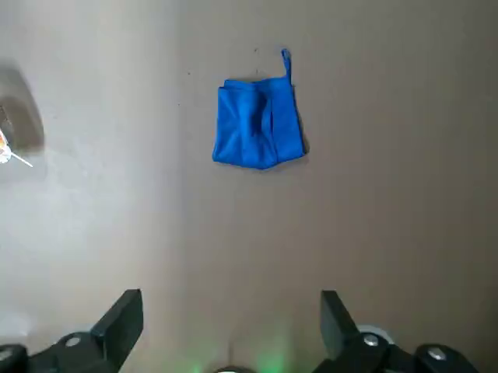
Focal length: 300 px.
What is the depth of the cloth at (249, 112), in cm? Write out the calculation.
True size ≈ 13.7 cm
Edges: (218, 117), (295, 106)
Size in the image = √((295 − 218)² + (117 − 106)²) = 78 px
Distance from the camera = focal length × true size ÷ size in the image = 300 × 13.7 ÷ 78 = 52.7 cm
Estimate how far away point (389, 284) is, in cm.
62.3
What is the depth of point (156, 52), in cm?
51.1
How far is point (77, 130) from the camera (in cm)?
54.4
